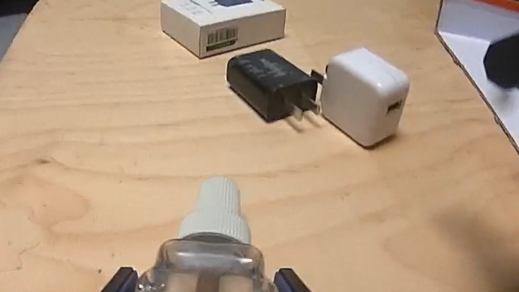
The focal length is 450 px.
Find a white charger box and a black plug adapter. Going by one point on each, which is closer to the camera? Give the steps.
White charger box: at (224, 18), depth ≈ 29.6 cm
Black plug adapter: at (269, 83), depth ≈ 24.1 cm
Depths: 24.1 < 29.6
Closer: black plug adapter
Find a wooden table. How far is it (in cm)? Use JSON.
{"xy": [89, 140], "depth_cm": 23.7}
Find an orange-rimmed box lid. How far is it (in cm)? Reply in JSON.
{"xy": [503, 104], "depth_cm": 27.8}
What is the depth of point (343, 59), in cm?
22.7
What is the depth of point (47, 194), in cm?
20.6
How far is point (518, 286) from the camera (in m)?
0.17
